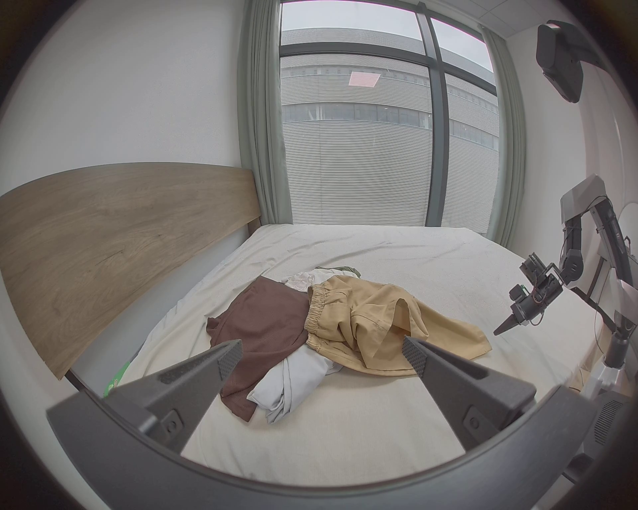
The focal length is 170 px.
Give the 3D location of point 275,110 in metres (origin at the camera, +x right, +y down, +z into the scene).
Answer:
(-0.318, -1.070, 1.014)

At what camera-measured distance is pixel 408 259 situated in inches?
30.57

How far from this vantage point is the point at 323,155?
133.1 cm

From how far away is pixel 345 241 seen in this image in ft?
3.318

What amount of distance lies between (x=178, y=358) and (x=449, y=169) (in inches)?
81.34

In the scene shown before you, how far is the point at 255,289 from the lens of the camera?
48.9cm

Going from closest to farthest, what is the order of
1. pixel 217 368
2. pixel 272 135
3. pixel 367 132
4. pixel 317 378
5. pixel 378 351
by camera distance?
1. pixel 217 368
2. pixel 317 378
3. pixel 378 351
4. pixel 272 135
5. pixel 367 132

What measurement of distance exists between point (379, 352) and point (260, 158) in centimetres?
140.2

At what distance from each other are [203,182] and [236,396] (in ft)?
2.789

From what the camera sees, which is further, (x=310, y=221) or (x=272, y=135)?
(x=310, y=221)

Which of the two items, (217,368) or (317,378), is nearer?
(217,368)

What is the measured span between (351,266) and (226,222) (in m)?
0.715

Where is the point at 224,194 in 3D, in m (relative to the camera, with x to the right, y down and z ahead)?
(-0.532, -0.344, 0.870)

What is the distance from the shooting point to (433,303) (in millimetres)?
486

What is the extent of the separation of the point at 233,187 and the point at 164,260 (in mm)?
662

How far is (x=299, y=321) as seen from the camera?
393 millimetres

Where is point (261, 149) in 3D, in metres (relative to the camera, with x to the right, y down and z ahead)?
(-0.436, -0.802, 1.145)

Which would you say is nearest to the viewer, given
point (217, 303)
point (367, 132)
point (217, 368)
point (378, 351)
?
point (217, 368)

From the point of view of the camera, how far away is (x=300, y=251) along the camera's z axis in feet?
2.906

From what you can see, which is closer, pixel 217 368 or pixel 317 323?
pixel 217 368

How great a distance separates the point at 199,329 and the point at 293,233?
0.879 meters

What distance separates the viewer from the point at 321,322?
33.7 centimetres

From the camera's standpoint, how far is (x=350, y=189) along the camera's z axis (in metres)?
1.432
